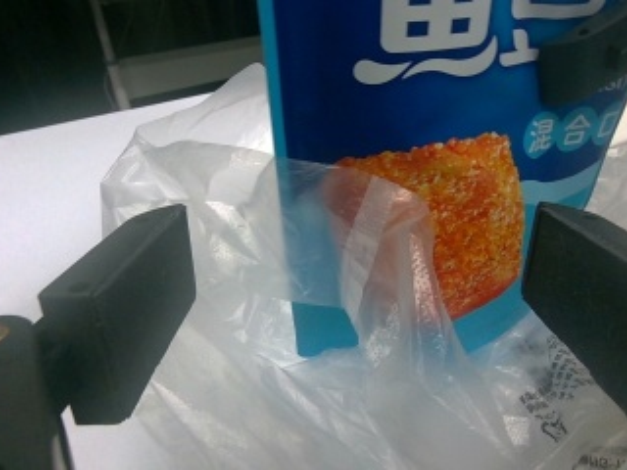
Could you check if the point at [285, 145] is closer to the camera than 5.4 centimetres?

No.

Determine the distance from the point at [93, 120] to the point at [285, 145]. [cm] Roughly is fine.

About 36 centimetres.

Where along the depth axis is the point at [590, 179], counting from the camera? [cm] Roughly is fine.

About 17 centimetres.

